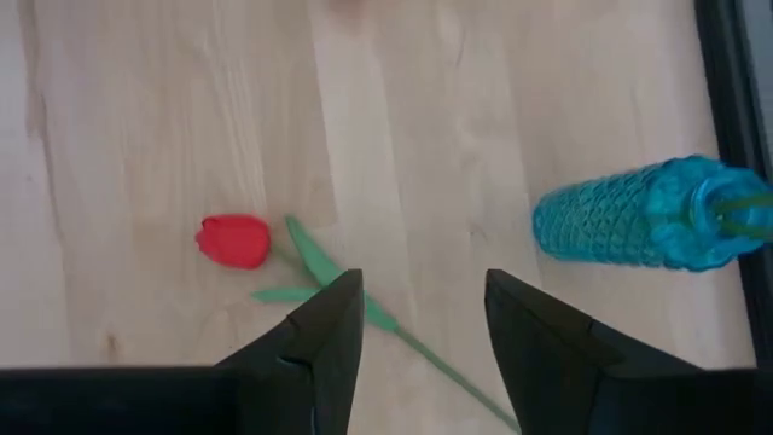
[INFO] fingertips to the red rosebud at <233, 239> (cm): 17.3
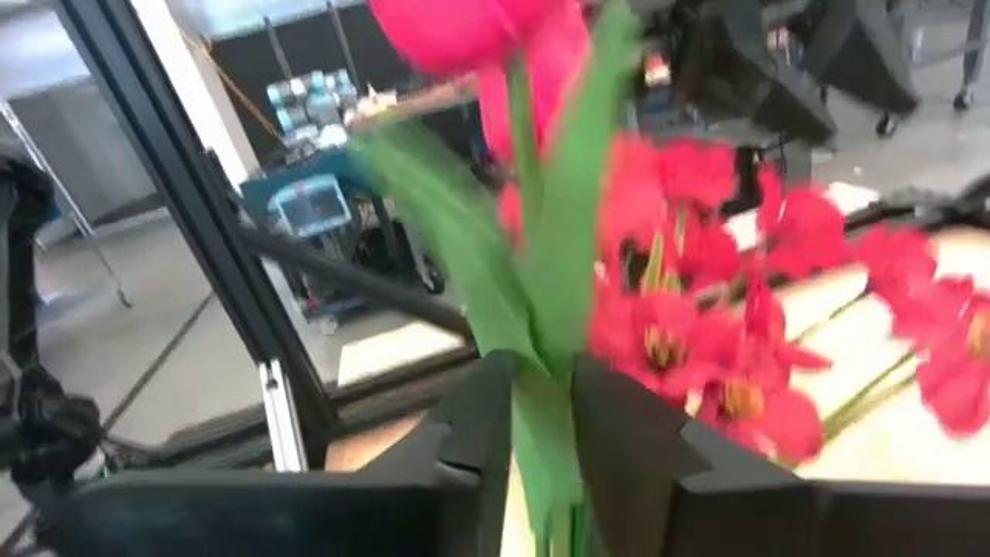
[INFO] fingertips to the green stem at <540, 372> (cm): 0.2
